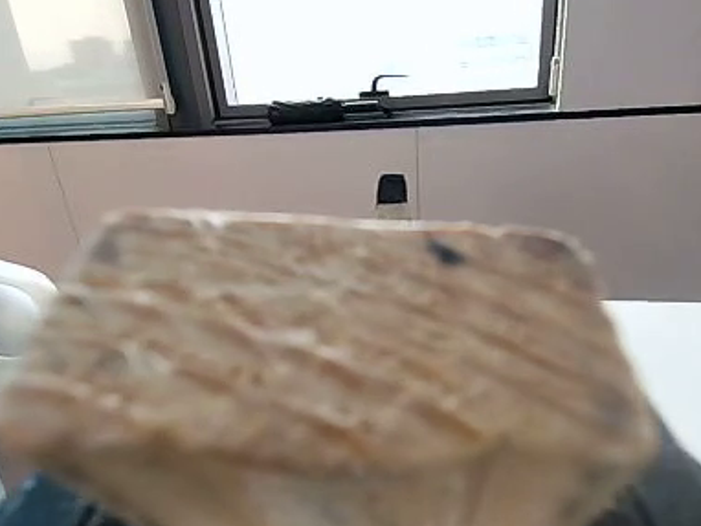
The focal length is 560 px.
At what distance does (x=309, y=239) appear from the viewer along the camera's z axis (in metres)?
0.062

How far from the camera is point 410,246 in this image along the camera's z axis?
6.1 cm

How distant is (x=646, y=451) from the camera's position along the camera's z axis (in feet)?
0.162

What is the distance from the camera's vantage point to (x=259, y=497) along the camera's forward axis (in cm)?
5.2

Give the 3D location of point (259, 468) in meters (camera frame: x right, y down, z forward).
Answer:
(-0.008, 0.018, 0.049)

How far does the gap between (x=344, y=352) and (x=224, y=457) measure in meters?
0.014

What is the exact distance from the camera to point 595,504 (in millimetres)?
56

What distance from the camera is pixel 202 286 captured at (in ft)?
0.193

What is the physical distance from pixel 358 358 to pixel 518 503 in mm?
23

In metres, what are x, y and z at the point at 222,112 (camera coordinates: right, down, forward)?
(-0.332, -0.390, 1.547)

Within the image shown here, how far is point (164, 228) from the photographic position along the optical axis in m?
0.064

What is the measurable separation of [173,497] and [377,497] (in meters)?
0.020

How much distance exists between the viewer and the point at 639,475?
0.058 m

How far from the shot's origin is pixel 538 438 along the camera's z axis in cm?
4.8

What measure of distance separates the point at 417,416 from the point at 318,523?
0.016m

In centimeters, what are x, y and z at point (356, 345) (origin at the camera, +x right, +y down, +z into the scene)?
(0.1, 0.8, 5.4)

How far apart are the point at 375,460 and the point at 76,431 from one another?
26mm
